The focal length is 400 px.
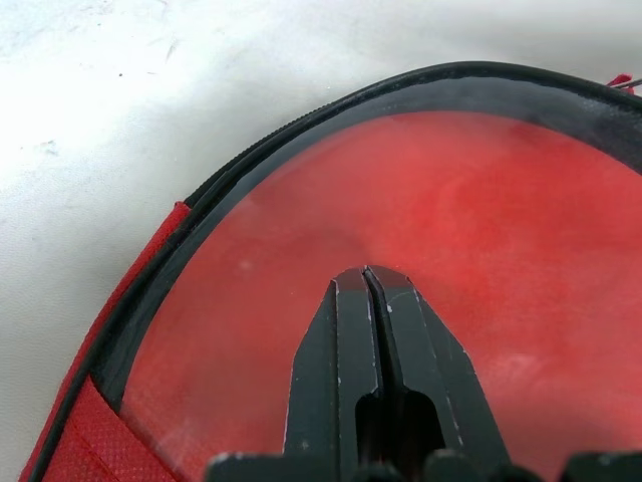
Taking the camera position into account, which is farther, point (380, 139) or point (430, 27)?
point (430, 27)

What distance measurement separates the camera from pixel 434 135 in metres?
0.125

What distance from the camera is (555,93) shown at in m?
0.125

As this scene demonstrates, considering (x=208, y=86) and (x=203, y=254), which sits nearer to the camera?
(x=203, y=254)

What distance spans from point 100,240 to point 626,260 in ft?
0.512

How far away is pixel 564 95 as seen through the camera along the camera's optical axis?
124mm

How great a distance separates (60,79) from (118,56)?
0.079 ft

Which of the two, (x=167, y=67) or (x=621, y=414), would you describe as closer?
(x=621, y=414)

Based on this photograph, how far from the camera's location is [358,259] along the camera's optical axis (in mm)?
110

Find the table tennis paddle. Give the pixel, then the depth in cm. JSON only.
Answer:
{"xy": [482, 231], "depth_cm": 11.3}

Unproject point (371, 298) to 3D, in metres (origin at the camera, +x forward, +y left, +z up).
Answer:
(0.079, -0.011, -0.012)

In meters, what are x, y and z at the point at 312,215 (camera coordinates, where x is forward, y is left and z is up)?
(0.116, 0.001, 0.007)

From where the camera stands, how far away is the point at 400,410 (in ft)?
0.202

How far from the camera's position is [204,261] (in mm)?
110

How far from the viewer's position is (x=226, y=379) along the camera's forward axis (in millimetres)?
98

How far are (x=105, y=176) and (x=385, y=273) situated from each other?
0.104 meters

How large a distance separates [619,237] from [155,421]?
5.18 inches

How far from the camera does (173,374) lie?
0.323 feet
